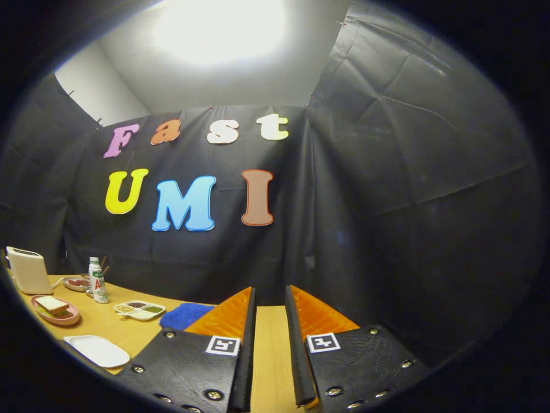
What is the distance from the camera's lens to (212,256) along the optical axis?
2.502 feet

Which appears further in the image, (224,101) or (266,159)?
(224,101)

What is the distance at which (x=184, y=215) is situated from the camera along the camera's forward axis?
810mm

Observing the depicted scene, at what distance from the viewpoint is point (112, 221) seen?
2.450 feet

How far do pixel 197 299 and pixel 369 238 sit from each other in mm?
746

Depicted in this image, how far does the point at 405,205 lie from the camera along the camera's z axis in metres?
0.400

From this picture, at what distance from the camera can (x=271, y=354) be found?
0.262 metres

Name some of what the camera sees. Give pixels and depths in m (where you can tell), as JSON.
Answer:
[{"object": "toaster", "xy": [29, 269]}, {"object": "wooden bench", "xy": [127, 332]}, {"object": "blue cloth", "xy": [185, 314], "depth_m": 0.356}, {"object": "upright white bottle", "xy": [98, 280]}, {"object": "divided tray", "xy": [140, 310], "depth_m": 0.383}, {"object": "white tray", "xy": [97, 350]}]

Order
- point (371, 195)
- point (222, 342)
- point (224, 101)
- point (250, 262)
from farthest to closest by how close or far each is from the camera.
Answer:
point (224, 101), point (250, 262), point (371, 195), point (222, 342)

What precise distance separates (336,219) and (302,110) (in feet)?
3.145

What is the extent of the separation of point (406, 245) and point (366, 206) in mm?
208

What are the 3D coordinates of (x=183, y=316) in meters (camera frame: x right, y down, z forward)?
(-0.226, 0.310, 0.348)

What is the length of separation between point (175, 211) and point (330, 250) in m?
0.728

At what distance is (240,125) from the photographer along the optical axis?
3.458ft

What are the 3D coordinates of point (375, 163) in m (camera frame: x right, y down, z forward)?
(0.314, -0.156, 0.515)

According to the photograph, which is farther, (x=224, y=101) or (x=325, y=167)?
(x=224, y=101)

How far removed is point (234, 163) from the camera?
0.942m

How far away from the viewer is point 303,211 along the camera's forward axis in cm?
87.3
